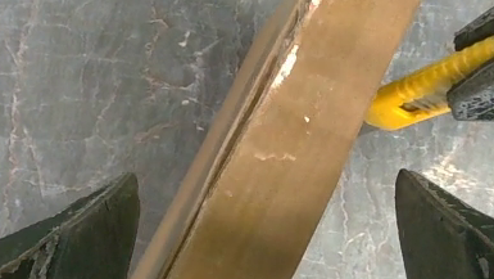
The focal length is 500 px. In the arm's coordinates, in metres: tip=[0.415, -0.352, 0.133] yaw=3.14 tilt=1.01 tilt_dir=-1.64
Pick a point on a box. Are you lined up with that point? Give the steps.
Box: pixel (279, 198)
Going straight down, the gripper lands at: (265, 187)
Offset right in the picture ~ 0.002 m
Offset up in the picture ~ -0.003 m
Picture right, in the arm's axes = (cos(yaw), sin(yaw)) = (cos(3.14), sin(3.14)) = (-1.000, 0.002)
Picture up, in the arm's axes = (-sin(yaw), cos(yaw)) = (-0.002, -1.000)
Move = offset right * picture right + offset up * picture up = 0.002 * (-1.000, 0.002) + (-0.003) * (-0.002, -1.000) = (-0.002, 0.003) m
Goal = tip + move = (0.415, -0.352) + (-0.002, 0.003) = (0.413, -0.349) m
Distance to move = sqrt((-0.002)**2 + 0.003**2) = 0.004 m
Lined up (within 0.02 m)? 0.004 < 0.02, so yes
